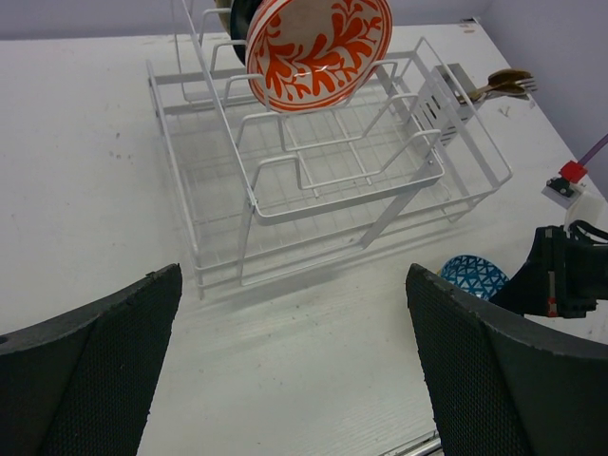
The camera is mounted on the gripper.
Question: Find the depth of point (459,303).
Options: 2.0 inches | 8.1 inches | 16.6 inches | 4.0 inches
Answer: 4.0 inches

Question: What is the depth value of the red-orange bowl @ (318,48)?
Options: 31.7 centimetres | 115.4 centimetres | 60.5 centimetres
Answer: 31.7 centimetres

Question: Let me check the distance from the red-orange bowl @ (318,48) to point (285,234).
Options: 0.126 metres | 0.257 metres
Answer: 0.257 metres

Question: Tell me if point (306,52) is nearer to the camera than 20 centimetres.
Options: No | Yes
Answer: No

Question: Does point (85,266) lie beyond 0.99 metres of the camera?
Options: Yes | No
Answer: No

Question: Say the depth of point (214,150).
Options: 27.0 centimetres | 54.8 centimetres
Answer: 54.8 centimetres

